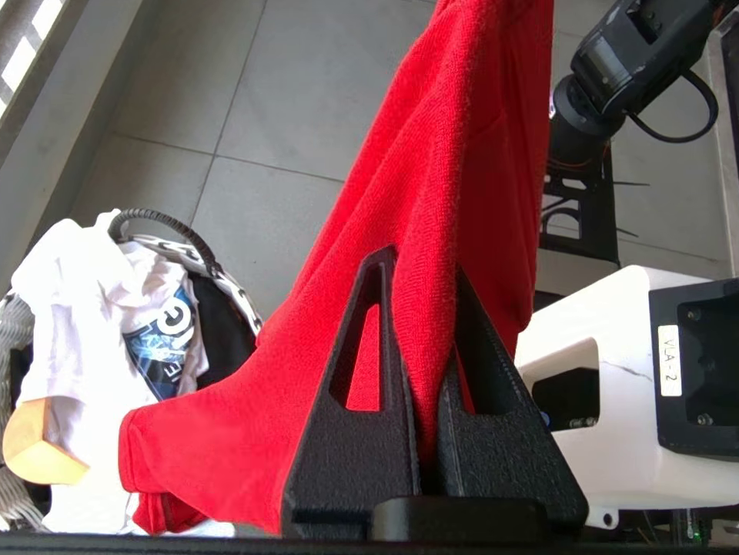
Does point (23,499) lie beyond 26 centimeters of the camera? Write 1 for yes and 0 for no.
1
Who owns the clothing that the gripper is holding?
Can't tell from the photo.
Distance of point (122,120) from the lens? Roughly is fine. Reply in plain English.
Estimated at 109 centimeters.
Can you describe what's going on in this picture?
A black two-fingered gripper holds up a red garment above a grey tiled floor, with a basket of clothes on the left and white and black robotic equipment on the right.
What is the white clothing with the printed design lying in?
A basket with a dark handle.
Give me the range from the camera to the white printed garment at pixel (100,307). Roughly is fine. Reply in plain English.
Looks like 59 centimeters.
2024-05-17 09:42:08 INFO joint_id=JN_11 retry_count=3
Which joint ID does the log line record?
JN_11
